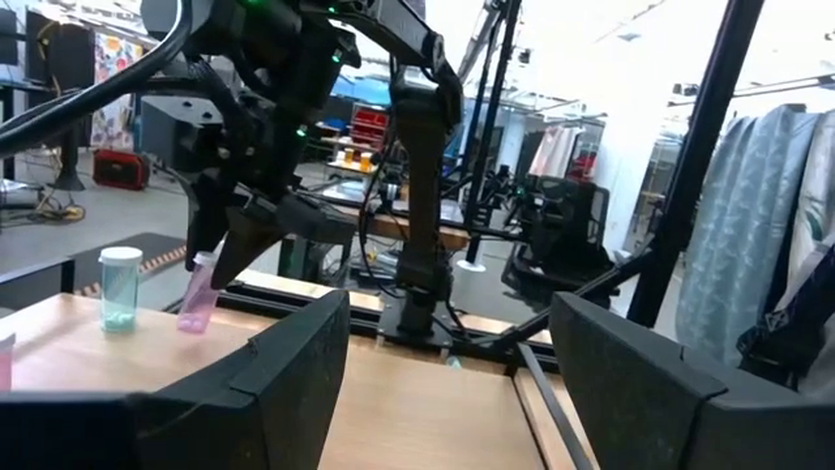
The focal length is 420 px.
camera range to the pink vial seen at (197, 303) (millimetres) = 350
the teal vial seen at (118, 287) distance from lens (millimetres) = 322
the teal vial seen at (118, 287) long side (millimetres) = 69
